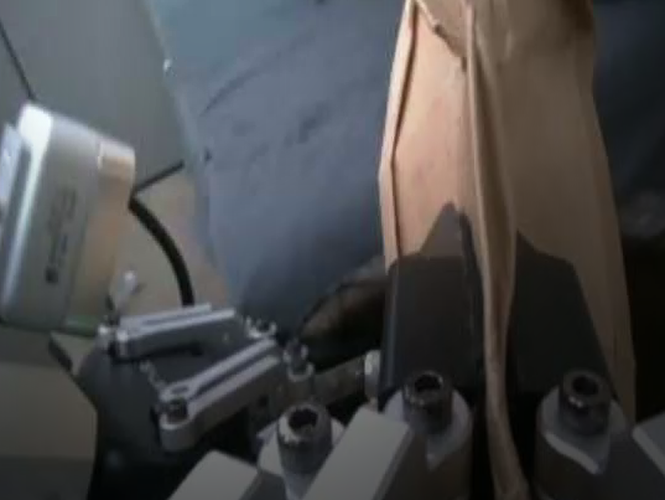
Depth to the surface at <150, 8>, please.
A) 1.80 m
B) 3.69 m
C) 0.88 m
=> A
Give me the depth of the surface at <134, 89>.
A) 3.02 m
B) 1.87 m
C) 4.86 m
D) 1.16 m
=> B
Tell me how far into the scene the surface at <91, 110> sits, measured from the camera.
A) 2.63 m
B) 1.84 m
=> B
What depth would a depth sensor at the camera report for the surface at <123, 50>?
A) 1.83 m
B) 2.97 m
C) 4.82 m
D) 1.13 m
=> A
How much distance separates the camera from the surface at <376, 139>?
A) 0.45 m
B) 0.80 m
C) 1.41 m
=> B
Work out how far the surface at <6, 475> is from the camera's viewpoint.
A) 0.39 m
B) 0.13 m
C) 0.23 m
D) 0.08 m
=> C
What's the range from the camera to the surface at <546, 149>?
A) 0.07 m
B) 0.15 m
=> B
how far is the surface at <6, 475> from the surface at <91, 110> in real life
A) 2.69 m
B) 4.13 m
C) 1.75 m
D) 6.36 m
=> C
